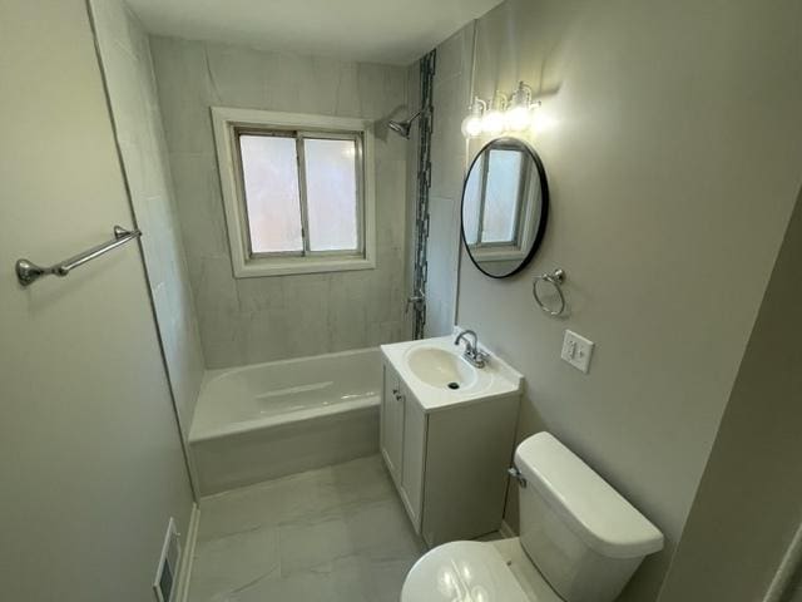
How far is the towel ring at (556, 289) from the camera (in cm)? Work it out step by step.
Opposite edges: (556, 269), (556, 317)
Actual size: about 17.4 cm
Size in the image = 317 - 269 = 48 px
Focal length: about 360 px
Depth = focal length * actual size / size in the image = 360 * 17.4 / 48 = 130.5 cm
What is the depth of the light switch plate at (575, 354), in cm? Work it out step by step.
Opposite edges: (565, 330), (587, 372)
Actual size: about 16.5 cm
Size in the image = sqrt((587 - 565)^2 + (372 - 330)^2) = 47 px
Depth = focal length * actual size / size in the image = 360 * 16.5 / 47 = 126.4 cm
